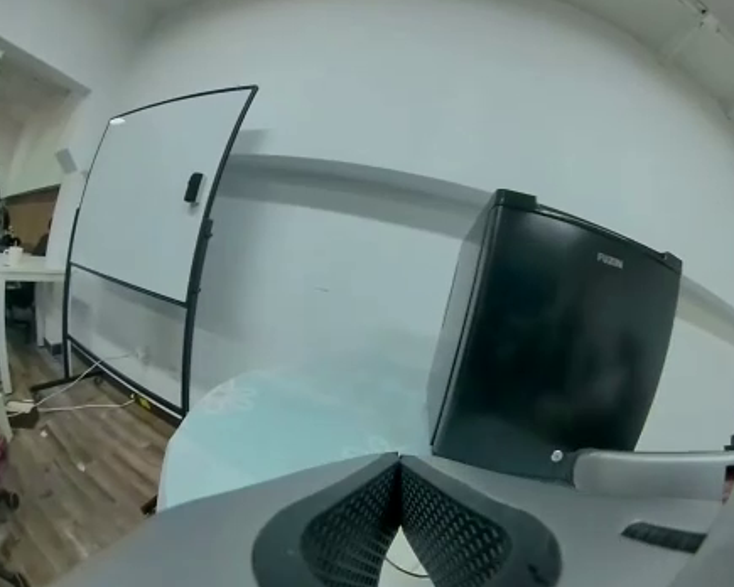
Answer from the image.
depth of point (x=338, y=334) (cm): 107
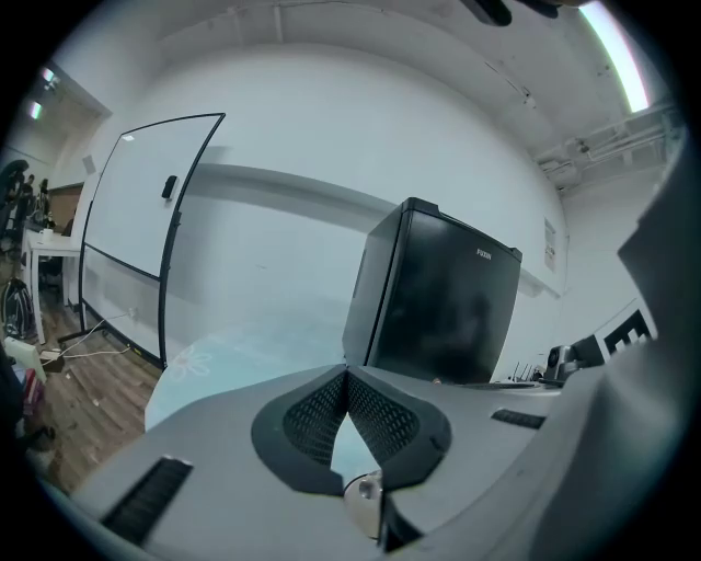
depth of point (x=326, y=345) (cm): 64
